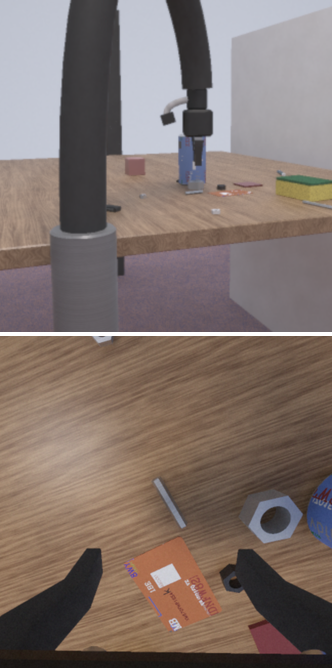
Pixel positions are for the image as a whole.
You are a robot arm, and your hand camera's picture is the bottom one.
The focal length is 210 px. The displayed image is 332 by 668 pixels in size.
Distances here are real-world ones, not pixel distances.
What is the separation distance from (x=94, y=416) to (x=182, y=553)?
123 mm

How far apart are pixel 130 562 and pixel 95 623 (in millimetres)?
75

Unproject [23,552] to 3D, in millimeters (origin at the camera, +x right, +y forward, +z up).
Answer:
(-117, 160, -41)

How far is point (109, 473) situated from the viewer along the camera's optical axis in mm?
146

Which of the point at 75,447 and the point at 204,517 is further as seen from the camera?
the point at 204,517

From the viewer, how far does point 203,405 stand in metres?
0.14

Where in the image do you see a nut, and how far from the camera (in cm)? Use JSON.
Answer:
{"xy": [278, 522], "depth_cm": 16.1}

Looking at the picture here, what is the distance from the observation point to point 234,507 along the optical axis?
163mm

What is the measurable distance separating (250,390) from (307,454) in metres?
0.06

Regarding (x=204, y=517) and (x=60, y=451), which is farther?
(x=204, y=517)

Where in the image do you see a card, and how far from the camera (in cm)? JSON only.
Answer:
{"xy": [173, 584], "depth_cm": 18.1}

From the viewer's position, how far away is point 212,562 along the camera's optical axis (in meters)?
0.18

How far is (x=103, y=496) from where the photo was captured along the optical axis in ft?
0.50

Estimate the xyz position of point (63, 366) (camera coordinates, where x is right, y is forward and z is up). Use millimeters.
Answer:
(-64, 122, 85)

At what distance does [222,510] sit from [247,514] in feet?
0.06

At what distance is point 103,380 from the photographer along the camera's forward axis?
0.416 feet

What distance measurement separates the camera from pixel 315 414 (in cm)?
14.6

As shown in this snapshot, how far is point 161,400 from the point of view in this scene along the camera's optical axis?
5.28 inches
